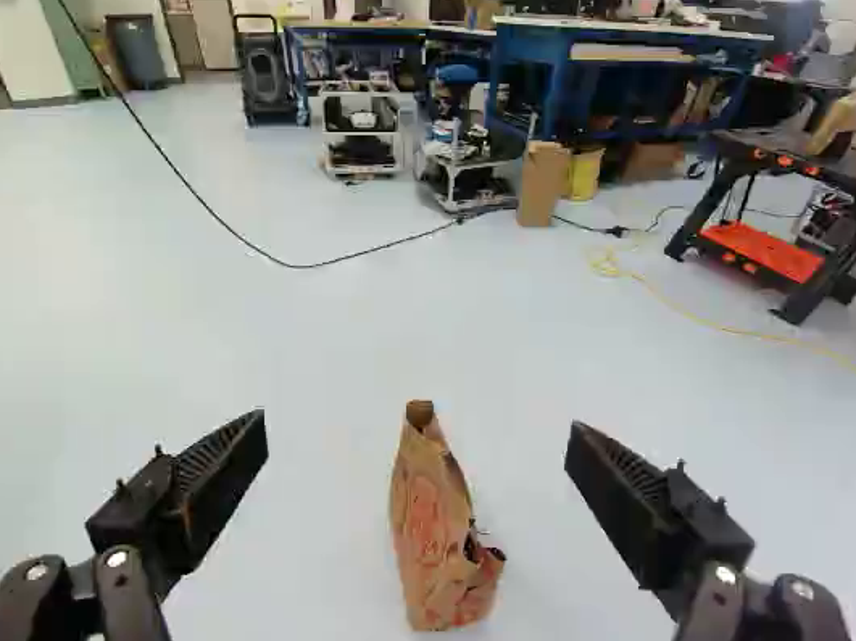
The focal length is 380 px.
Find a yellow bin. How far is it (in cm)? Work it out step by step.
Position in the image: (585, 176)
Opposite edges: (583, 199), (588, 151)
Size in pixels = sqrt((588 - 583)^2 + (199 - 151)^2) = 48 px
True size: about 31.2 cm
Depth = focal length * true size / size in pixels = 380 * 31.2 / 48 = 247.0 cm
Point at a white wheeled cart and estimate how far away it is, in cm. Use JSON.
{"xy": [363, 132], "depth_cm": 261.9}
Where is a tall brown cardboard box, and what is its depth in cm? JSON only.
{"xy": [542, 186], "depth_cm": 223.3}
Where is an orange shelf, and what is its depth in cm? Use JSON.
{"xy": [764, 252], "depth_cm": 188.4}
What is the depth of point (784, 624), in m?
0.092
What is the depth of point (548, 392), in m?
1.343
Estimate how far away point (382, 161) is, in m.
2.977
